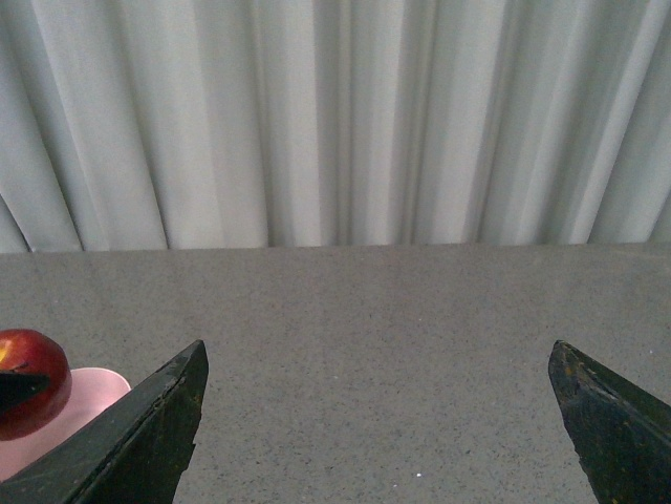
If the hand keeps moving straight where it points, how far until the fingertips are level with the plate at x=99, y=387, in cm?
Around 21.6 cm to go.
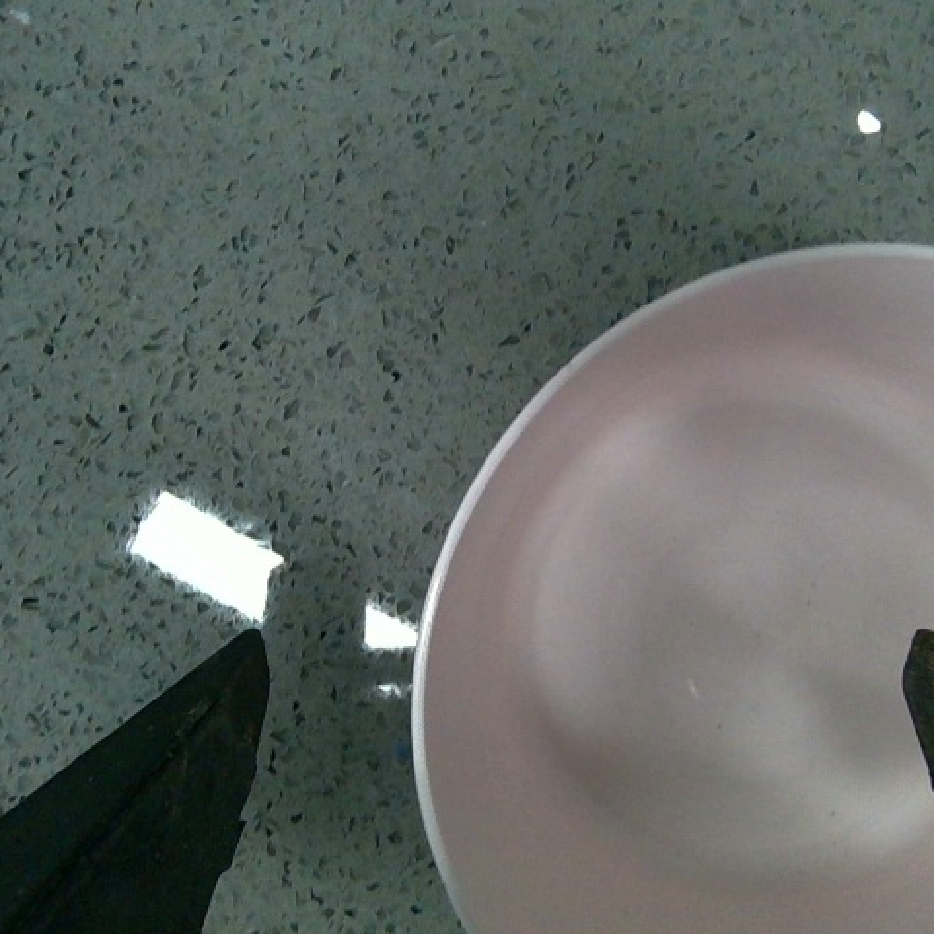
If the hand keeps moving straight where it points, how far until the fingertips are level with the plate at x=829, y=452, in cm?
Around 4.7 cm to go.
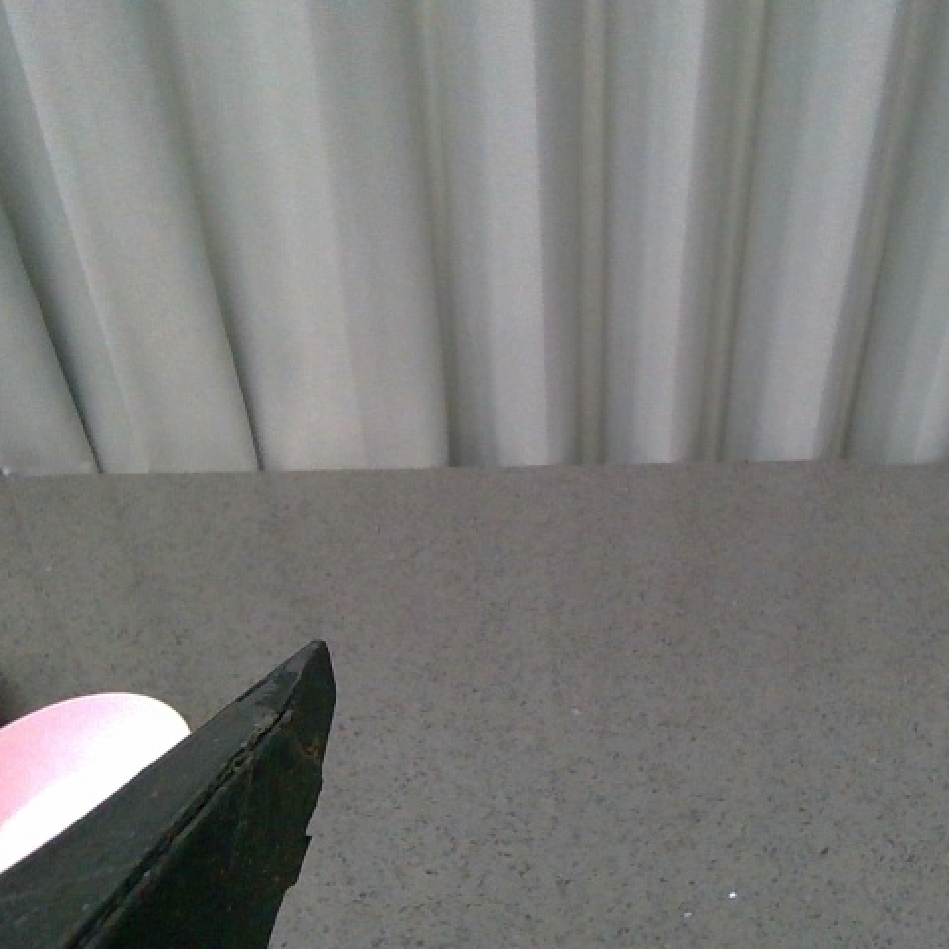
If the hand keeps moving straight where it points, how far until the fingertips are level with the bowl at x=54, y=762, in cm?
Around 20.6 cm to go.
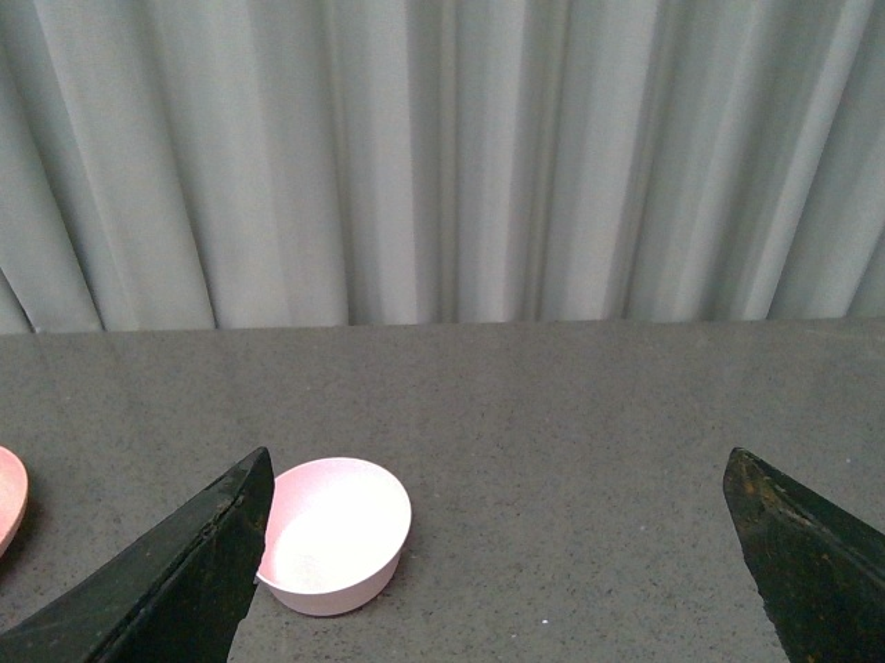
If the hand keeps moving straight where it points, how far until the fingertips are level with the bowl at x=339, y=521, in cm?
Around 23.6 cm to go.
